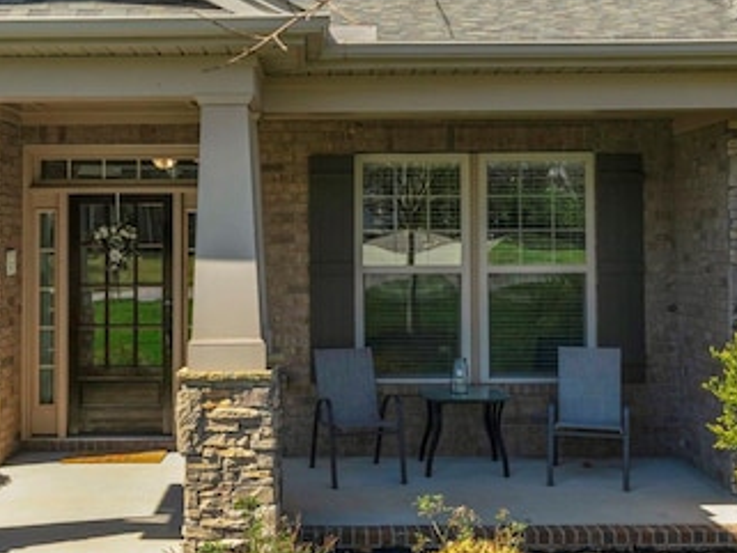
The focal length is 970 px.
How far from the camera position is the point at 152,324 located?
28.1ft

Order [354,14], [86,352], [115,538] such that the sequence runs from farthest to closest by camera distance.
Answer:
[86,352], [354,14], [115,538]

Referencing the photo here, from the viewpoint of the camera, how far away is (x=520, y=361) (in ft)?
27.5

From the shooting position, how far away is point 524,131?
822 cm

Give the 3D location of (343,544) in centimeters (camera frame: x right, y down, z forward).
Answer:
(-16, 166, 609)

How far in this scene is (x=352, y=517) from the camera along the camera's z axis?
6469 millimetres

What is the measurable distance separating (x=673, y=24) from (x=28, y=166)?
5398 millimetres

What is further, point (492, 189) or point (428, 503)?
point (492, 189)

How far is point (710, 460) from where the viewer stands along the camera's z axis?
7.55 metres

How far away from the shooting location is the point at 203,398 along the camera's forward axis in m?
5.55

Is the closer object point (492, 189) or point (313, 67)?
point (313, 67)

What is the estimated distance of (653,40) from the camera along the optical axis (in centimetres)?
630

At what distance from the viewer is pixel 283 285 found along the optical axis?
8.14 m

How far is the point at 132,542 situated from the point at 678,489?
3.91 metres

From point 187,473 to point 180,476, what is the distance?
82.5 inches

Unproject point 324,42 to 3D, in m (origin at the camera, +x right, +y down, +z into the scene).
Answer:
(-0.28, -1.48, 6.06)

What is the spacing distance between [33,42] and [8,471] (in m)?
3.87

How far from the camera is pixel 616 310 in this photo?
832 cm

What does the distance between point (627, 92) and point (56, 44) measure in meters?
3.75

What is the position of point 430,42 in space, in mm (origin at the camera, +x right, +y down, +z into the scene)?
(404, -1541, 6327)

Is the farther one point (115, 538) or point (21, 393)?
point (21, 393)

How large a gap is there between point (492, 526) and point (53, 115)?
190 inches

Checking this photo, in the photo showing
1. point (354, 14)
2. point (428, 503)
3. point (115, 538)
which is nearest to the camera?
point (428, 503)
